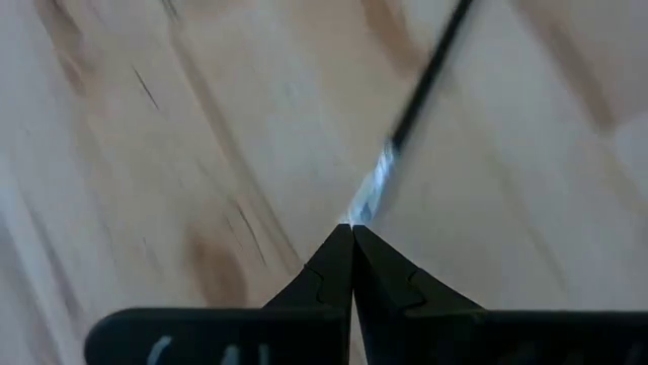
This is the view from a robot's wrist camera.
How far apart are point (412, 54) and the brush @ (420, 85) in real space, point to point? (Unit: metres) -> about 0.013 m
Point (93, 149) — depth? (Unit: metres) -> about 0.124 m
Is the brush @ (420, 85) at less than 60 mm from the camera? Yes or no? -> no
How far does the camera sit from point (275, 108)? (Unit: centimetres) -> about 12.3 cm
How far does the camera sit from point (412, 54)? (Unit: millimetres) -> about 124 mm
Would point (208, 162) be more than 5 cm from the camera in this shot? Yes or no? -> yes
